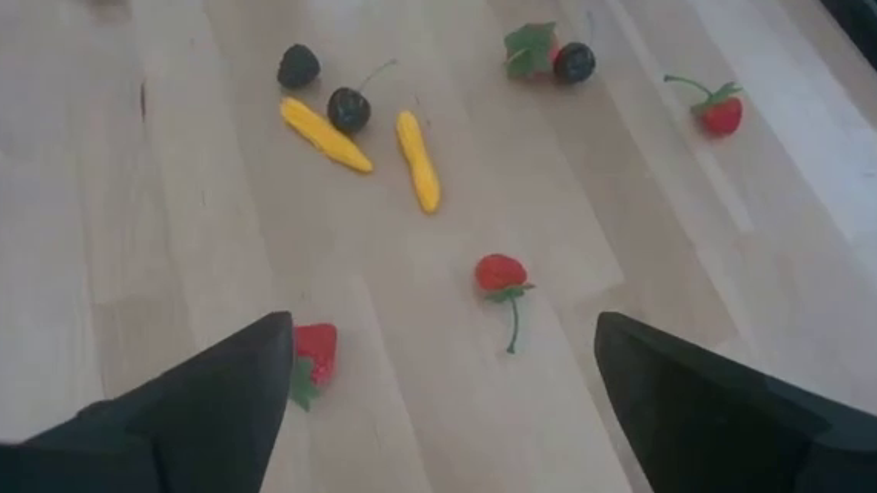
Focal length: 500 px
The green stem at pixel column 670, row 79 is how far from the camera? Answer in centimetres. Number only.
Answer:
33.2
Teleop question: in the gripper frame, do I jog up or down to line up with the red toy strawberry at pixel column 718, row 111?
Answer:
up
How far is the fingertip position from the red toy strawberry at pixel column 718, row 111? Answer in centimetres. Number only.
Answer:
29.4
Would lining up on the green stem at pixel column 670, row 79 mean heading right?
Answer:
Yep.
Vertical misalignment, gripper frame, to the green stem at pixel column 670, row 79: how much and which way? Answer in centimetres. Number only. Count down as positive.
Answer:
-5.0
